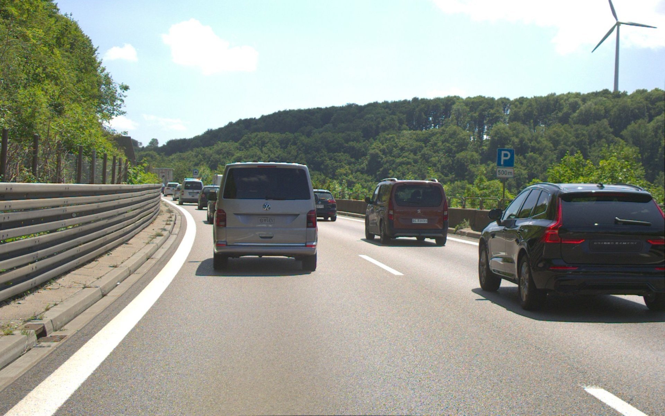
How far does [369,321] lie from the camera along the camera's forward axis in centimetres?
1355

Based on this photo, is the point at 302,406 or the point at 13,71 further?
the point at 13,71

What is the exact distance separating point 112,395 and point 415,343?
3946 mm

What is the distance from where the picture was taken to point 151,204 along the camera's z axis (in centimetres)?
3274

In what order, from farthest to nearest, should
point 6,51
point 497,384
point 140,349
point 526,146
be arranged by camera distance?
point 526,146 > point 6,51 > point 140,349 > point 497,384

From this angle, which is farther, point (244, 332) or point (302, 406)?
point (244, 332)

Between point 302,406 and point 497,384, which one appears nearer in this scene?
point 302,406

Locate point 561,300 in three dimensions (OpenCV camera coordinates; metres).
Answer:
(2.74, 1.14, 14.09)

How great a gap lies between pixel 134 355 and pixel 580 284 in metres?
5.65

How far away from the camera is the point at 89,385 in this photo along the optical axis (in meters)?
9.09

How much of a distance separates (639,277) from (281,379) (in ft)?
19.6

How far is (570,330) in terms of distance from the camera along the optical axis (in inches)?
519

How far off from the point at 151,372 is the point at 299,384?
4.29 feet

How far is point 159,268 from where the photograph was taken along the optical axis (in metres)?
21.4

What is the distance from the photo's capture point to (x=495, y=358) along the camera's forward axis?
10.6 m

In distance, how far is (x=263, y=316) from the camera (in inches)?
544

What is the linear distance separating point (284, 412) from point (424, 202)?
77.9ft

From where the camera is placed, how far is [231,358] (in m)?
10.5

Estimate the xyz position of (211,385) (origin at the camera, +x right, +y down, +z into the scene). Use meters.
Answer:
(-0.91, 1.38, 9.07)

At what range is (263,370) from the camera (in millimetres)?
9858

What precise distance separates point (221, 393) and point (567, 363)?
11.4ft

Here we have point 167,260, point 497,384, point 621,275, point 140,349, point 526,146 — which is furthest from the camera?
point 526,146

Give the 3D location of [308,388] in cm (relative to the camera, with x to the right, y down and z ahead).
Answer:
(-16, 139, 899)
